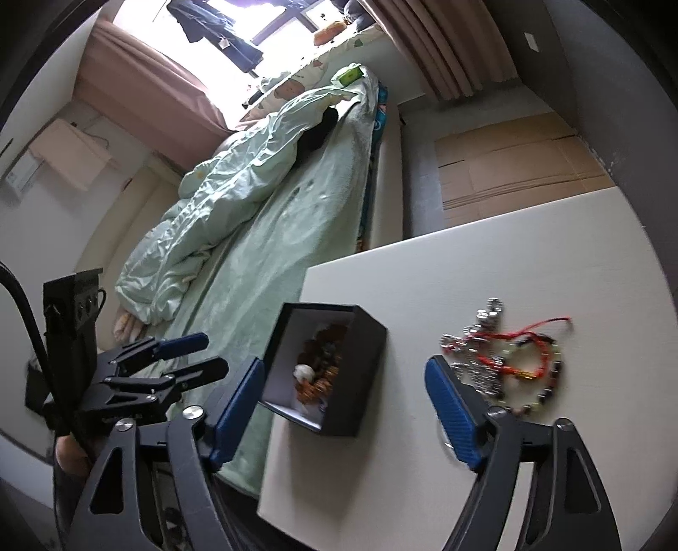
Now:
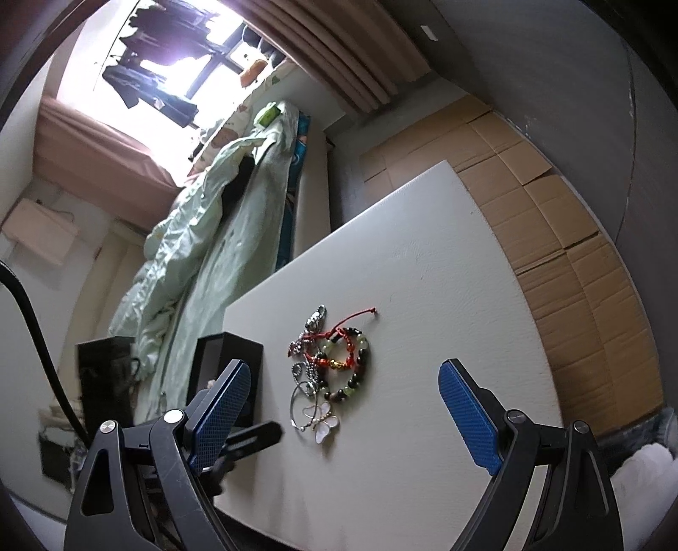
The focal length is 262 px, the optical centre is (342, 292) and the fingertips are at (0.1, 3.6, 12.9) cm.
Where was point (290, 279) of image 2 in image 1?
[425, 253]
